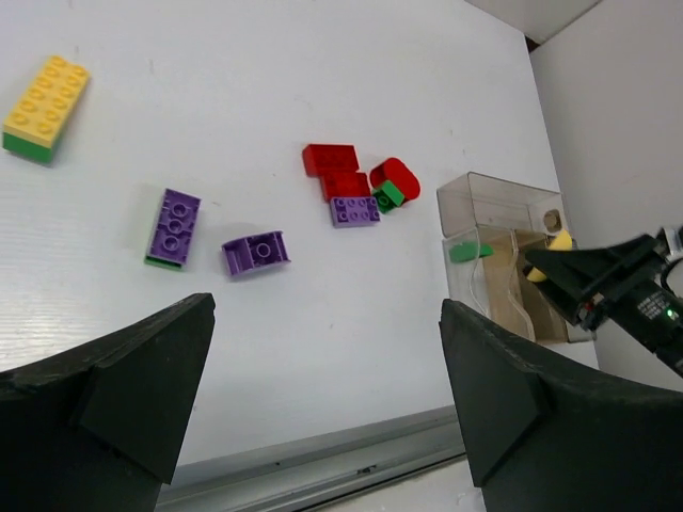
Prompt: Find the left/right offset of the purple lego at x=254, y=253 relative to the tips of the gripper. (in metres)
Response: 0.077 m left

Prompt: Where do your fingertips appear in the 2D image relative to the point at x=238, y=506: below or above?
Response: above

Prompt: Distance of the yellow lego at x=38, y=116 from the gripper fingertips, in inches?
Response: about 12.5 in

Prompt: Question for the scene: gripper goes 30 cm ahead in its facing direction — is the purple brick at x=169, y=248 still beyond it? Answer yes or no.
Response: no

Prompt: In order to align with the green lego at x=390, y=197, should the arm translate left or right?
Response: right

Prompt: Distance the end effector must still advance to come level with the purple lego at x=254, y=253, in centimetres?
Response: about 17.1 cm

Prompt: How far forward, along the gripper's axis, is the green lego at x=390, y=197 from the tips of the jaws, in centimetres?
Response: about 30.1 cm

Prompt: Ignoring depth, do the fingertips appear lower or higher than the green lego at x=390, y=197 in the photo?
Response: lower

